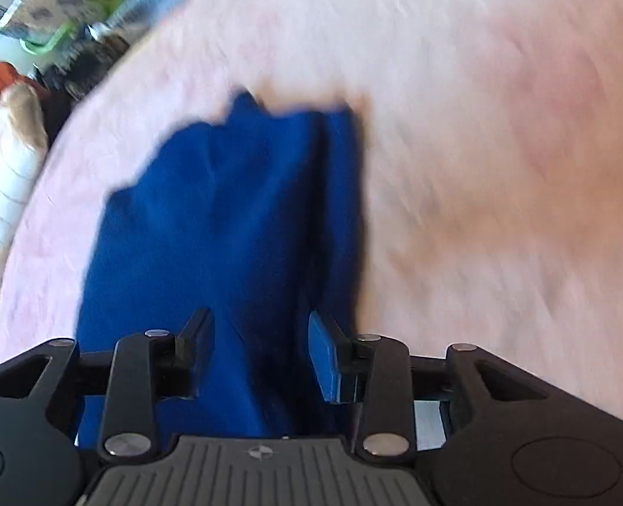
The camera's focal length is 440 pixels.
Question: Tell me the distance from the viewpoint to the pink sheet at 528,84. Report lengths in cm. Roughly is fine. Don't use digits.
Answer: seventeen centimetres

Question: the spot at 374,101 further than 9.6 centimetres from cam
(Y/N)
Answer: Y

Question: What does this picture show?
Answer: A dark gripper reaches toward a piece of blue fabric lying on a pale pinkish surface, with some blurry clutter in the top left corner.

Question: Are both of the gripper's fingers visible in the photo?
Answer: Yes, both fingers can be seen near the bottom.

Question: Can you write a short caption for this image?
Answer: Gripper above folded blue cloth

